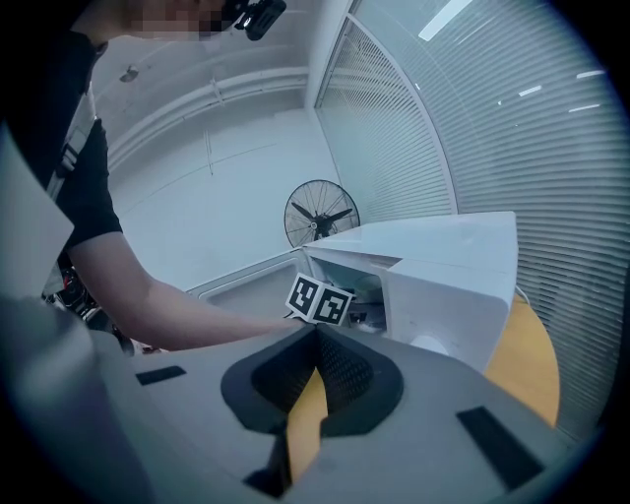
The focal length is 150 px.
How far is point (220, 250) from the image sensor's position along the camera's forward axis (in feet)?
5.016

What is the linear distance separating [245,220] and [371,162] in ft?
4.462

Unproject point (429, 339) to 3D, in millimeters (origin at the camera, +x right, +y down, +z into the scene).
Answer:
(94, 74, 95)

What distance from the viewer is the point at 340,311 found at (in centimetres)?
23.6

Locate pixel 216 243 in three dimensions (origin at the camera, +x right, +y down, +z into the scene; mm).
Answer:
(-1145, -79, 1514)

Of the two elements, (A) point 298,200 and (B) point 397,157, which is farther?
(A) point 298,200

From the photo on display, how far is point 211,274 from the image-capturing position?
1.531 metres

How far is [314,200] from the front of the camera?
1296 mm

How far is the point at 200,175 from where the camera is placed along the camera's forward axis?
4.570 ft

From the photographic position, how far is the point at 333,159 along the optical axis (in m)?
1.450

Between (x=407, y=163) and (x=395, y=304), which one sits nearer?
(x=395, y=304)

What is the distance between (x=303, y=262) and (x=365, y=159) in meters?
0.977

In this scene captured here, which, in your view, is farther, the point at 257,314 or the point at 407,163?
the point at 407,163

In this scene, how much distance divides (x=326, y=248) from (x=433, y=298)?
23.4cm

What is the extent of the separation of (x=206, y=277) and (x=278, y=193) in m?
1.301

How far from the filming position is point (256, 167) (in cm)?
150.4

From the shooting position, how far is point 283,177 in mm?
1558

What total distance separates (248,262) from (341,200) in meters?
1.192

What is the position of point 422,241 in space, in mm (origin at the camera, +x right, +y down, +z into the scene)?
(138, -11, 168)

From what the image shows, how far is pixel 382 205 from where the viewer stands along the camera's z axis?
99.8 cm

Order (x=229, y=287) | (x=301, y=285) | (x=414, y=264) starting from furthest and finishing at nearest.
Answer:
(x=229, y=287) → (x=301, y=285) → (x=414, y=264)

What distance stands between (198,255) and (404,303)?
79.00 inches

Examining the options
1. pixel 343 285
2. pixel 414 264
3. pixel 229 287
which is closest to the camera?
pixel 414 264
